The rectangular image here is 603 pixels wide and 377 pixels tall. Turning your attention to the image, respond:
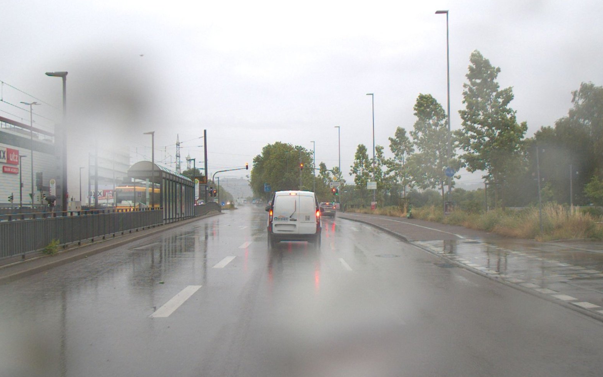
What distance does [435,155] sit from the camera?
42.6 metres

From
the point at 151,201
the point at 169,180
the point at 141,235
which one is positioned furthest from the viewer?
the point at 169,180

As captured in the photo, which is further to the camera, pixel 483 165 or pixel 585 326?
pixel 483 165

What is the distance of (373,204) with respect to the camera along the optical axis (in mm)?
65600

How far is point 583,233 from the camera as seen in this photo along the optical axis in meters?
22.1

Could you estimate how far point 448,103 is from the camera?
123 ft

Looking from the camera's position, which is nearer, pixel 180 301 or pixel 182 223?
pixel 180 301

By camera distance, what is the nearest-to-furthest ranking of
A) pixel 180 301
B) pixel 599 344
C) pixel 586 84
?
1. pixel 599 344
2. pixel 180 301
3. pixel 586 84

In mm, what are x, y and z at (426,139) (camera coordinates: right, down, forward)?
(9199, -3462, 45636)

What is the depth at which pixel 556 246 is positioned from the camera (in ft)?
70.7

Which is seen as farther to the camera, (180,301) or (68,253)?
(68,253)

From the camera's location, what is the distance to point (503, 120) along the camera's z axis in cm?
3041

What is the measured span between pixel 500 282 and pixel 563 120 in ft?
234

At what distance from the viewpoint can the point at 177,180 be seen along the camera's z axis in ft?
128

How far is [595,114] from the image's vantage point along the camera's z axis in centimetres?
7449

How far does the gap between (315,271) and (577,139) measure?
62333 millimetres

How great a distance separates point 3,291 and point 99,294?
1.79 metres

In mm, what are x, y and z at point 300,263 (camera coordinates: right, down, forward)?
(-27, 2217, 19170)

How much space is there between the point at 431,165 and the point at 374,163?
85.7 feet

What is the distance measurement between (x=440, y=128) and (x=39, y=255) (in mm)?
33903

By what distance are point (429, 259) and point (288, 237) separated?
464cm

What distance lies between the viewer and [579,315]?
847 centimetres

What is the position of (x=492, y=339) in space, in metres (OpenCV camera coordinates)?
(2.20, 1.65, 7.11)
